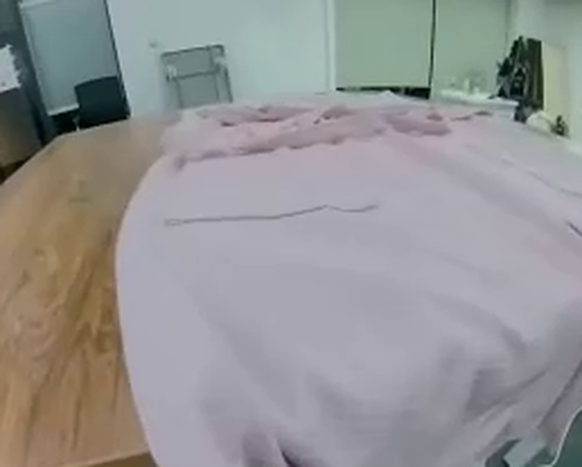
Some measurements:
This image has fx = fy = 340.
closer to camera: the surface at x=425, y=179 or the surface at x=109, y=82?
the surface at x=425, y=179
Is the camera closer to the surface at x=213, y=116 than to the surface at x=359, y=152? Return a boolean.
false
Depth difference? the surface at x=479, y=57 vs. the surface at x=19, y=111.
approximately 2.045 meters
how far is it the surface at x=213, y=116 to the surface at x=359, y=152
approximately 0.316 meters
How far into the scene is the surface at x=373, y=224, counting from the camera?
approximately 0.219 meters
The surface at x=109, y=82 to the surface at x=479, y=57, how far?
approximately 5.244 meters
